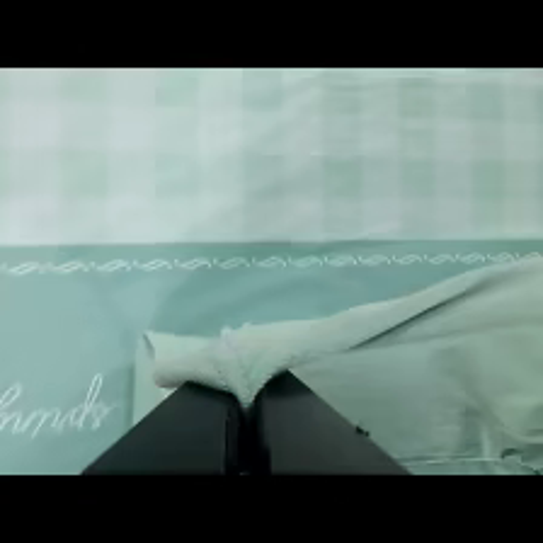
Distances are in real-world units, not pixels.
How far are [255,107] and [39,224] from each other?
21.5cm

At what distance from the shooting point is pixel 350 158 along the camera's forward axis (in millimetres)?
545

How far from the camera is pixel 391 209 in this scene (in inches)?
21.79

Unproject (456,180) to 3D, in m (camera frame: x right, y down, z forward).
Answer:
(0.200, -0.098, 0.571)

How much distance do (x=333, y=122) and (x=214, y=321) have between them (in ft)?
0.709

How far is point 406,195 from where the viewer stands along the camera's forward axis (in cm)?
55.8

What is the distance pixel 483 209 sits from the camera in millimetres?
577

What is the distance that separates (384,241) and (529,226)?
6.36 inches

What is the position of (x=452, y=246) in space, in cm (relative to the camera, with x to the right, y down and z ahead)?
(19.4, -3.4, 56.7)

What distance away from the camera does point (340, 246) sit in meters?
0.540

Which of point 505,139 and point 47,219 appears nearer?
point 47,219

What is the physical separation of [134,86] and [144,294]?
0.179 meters

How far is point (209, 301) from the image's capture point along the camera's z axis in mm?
507

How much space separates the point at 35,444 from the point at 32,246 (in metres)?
0.160

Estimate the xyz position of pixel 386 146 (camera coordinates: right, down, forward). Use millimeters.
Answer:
(128, -128, 555)

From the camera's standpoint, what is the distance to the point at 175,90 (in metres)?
0.509

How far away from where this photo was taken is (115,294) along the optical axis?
1.609 feet

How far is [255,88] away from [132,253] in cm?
18.8

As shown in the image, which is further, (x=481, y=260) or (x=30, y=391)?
(x=481, y=260)

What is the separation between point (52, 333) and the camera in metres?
0.475

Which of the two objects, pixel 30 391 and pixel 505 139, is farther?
pixel 505 139
